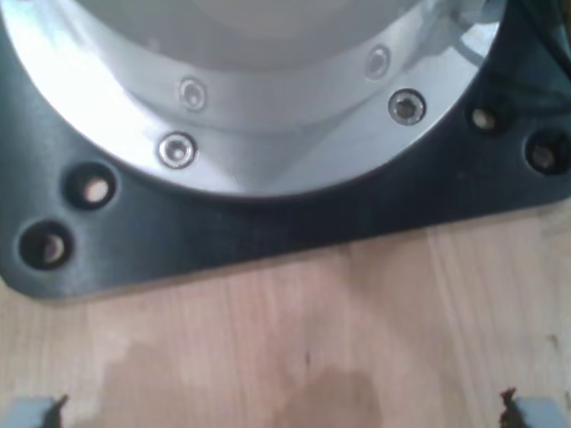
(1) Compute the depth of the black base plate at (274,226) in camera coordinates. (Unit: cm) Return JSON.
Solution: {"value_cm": 18.0}
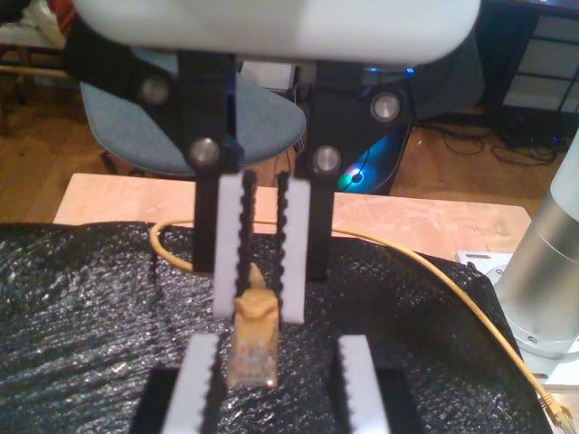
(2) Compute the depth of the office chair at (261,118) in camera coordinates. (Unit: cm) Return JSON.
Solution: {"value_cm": 148.3}
